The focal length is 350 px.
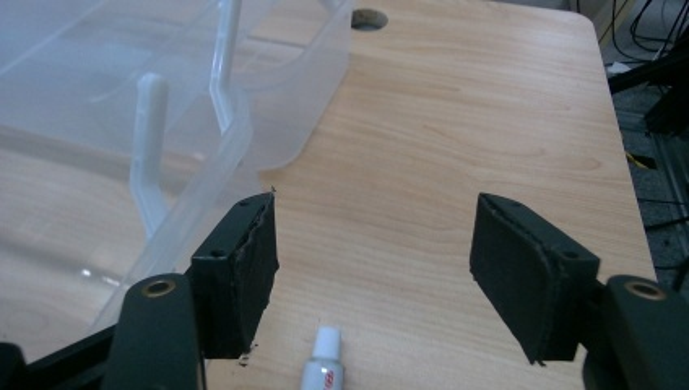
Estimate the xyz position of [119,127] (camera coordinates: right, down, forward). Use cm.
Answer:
(-19.6, -5.9, 30.6)

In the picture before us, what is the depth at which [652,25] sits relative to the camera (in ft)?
4.134

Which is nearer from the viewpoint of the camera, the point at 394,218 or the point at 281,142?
the point at 394,218

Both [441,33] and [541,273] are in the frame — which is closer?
[541,273]

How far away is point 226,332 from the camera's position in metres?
0.071

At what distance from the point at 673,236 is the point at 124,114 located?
1.314 m

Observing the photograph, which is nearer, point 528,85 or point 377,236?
point 377,236

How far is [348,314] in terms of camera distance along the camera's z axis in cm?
21.1

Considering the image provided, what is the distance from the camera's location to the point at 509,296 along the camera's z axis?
0.081 m

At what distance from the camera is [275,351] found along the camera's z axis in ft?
0.651

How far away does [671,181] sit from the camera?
1.094 m

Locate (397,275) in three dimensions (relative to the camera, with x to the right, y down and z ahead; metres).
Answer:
(0.034, 0.052, 0.226)

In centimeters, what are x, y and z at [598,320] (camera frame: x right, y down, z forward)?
(4.7, 2.3, 6.4)

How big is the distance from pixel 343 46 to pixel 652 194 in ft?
3.905

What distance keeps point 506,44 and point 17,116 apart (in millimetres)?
490

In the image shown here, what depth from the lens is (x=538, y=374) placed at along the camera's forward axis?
0.627 ft

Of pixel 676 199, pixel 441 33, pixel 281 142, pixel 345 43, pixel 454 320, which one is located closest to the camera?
pixel 454 320

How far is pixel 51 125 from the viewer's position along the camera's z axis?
1.011ft

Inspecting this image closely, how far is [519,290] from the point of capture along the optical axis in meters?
0.078

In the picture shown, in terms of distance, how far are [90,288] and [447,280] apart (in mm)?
225

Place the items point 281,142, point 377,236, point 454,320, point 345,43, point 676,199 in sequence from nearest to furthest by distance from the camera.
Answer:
point 454,320
point 377,236
point 281,142
point 345,43
point 676,199

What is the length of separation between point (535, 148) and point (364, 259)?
0.581 feet
